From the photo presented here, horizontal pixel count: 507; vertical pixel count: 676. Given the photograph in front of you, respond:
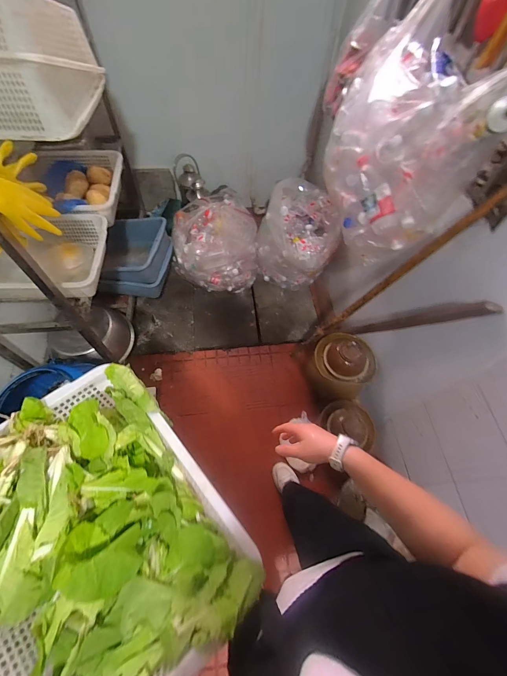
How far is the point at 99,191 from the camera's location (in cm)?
122.8

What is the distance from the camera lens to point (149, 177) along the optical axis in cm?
214.9

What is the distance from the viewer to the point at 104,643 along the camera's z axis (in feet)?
1.426

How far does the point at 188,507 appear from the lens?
0.537 meters

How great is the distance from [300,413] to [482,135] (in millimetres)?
1243

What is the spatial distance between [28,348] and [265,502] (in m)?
1.336

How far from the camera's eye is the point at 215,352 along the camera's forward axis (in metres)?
1.710

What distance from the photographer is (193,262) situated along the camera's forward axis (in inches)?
62.70

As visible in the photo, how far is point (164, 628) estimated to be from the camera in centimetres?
43.7

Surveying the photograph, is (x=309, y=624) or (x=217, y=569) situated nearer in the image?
(x=309, y=624)

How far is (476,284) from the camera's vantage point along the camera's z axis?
83.8 cm

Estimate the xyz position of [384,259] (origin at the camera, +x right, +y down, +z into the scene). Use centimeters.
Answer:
(62.2, -37.3, 139.3)

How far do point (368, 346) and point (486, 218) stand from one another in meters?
0.676

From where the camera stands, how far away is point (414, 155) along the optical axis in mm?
738

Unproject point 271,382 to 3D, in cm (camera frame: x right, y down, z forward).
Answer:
(10.2, 25.0, 165.2)

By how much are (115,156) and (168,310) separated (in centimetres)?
83.0

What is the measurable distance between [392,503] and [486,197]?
2.582 feet

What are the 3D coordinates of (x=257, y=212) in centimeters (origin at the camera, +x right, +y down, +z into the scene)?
(2.8, -95.1, 222.5)

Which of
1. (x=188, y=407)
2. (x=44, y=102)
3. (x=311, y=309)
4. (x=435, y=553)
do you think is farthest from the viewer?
(x=311, y=309)

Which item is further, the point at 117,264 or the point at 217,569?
the point at 117,264

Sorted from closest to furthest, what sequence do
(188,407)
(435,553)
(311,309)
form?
(435,553) → (188,407) → (311,309)

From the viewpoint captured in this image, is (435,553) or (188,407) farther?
(188,407)

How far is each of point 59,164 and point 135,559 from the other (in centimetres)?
158.5
